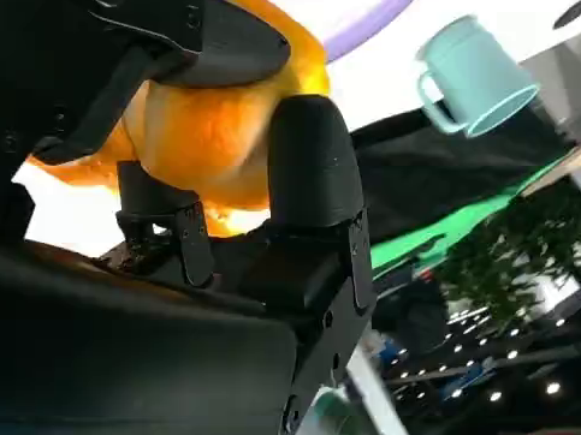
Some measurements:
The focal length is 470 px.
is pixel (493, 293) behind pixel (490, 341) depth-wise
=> no
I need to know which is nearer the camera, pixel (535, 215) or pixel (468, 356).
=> pixel (535, 215)
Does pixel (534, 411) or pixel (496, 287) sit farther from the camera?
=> pixel (534, 411)
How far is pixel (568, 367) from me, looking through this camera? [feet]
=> roughly 14.8 feet
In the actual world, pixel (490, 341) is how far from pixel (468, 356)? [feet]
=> roughly 0.9 feet
